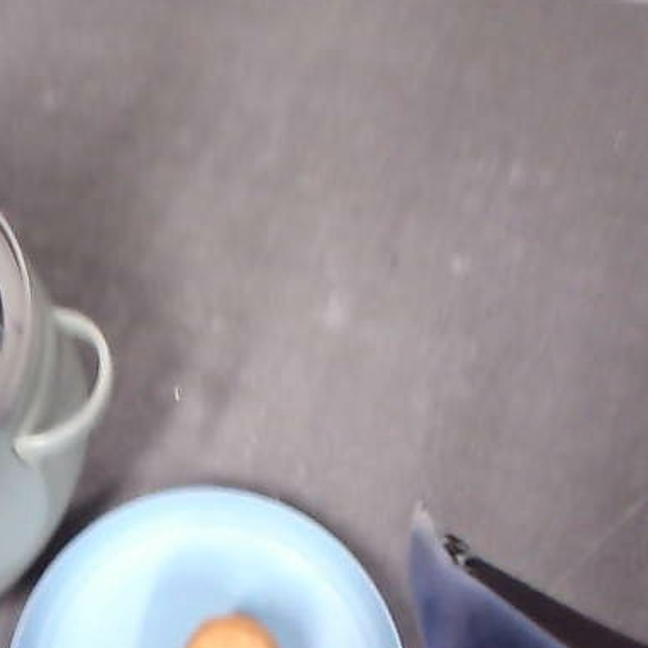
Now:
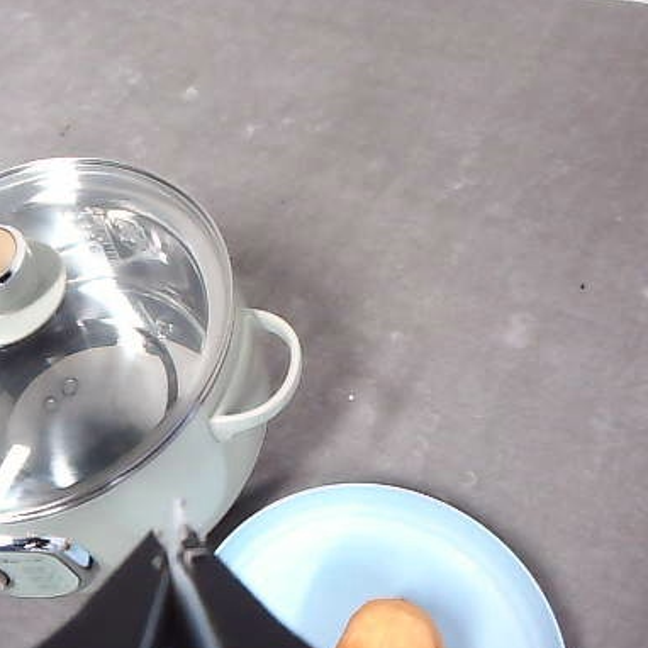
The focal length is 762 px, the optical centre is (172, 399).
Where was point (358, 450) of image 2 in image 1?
[187, 450]
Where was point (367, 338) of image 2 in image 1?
[188, 328]
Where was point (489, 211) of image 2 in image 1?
[301, 185]
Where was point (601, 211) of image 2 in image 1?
[408, 181]
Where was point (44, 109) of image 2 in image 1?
out of view
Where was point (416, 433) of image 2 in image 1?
[244, 427]
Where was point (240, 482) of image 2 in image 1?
[63, 501]
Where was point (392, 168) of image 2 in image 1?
[202, 141]
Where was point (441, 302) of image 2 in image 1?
[261, 285]
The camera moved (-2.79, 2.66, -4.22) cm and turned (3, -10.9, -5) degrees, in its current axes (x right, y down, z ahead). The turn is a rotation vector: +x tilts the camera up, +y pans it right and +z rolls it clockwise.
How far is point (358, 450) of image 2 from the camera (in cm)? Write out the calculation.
Match in image 1: (187, 450)
Lens distortion: small
Without the rotation = (187, 450) rotated by (-3, 10.9, 5) degrees = (328, 499)
Shift in y = 499 - 450 = 49 px
Pixels from centre = 499 - 399 = 100 px
Depth = (focal length * move down - pixels from centre * move ahead) / shift = (762 * 2.66 - 100 * (-4.22)) / 49 = (2026.92 - (-422)) / 49 = 2448.92 / 49 = 50.0 cm
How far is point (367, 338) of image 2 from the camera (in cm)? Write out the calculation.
Match in image 1: (188, 328)
Lens distortion: small
Without the rotation = (188, 328) rotated by (-3, 10.9, 5) degrees = (339, 375)
Shift in y = 375 - 338 = 37 px
Pixels from centre = 375 - 399 = -24 px
Depth = (focal length * move down - pixels from centre * move ahead) / shift = (762 * 2.66 - (-24) * (-4.22)) / 37 = (2026.92 - 101.28) / 37 = 1925.64 / 37 = 52.0 cm
